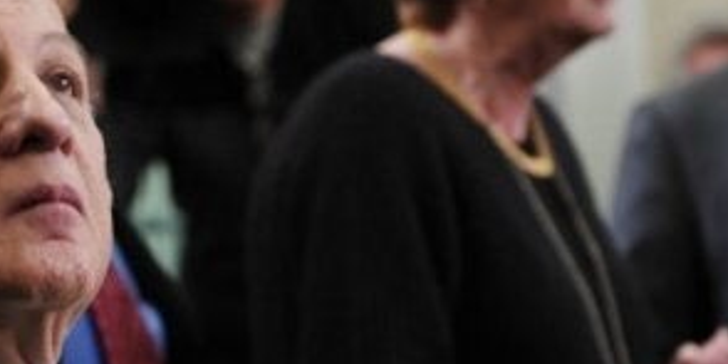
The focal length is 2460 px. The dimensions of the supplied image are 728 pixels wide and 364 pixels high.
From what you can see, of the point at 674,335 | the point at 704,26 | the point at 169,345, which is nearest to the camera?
the point at 169,345

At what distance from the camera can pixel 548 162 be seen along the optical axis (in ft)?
8.16

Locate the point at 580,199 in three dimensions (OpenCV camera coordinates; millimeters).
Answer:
(220, 18, 2517)

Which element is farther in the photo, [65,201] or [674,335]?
[674,335]

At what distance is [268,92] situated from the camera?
3.25 m

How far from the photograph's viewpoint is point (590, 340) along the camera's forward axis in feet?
7.60

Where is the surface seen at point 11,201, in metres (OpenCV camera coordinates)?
(-0.23, 0.01, 1.58)

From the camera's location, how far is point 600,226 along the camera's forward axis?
2487 mm

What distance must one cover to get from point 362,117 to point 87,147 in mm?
652

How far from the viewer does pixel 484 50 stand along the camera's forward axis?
2.49m

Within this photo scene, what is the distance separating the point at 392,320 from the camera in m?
2.22

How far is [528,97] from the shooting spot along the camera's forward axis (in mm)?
2535

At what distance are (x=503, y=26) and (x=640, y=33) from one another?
311cm

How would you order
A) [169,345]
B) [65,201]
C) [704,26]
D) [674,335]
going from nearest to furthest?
[65,201] < [169,345] < [674,335] < [704,26]

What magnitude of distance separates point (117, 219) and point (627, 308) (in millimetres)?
520

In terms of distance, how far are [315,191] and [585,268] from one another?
0.28m

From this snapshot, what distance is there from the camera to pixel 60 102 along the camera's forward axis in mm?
1680

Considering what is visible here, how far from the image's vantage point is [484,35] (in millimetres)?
2484

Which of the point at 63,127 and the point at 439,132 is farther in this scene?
the point at 439,132

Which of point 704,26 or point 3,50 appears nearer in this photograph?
point 3,50

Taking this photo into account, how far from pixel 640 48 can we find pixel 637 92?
0.11 metres

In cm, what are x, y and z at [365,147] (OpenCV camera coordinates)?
(0, -3, 228)

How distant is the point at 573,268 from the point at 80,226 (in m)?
0.83
